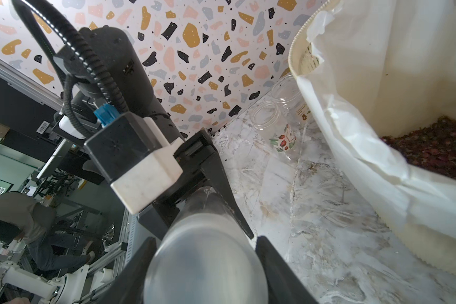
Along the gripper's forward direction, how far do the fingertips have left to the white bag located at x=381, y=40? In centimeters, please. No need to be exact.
19
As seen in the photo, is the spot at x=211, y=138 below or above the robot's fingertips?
above
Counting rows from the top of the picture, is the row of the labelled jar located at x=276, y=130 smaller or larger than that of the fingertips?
smaller
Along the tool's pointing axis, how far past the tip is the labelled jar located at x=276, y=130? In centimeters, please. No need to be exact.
29
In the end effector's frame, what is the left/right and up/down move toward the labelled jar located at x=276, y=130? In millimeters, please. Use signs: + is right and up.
(146, -55)
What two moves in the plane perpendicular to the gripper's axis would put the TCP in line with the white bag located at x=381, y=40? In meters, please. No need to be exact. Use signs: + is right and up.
(0.21, 0.10)
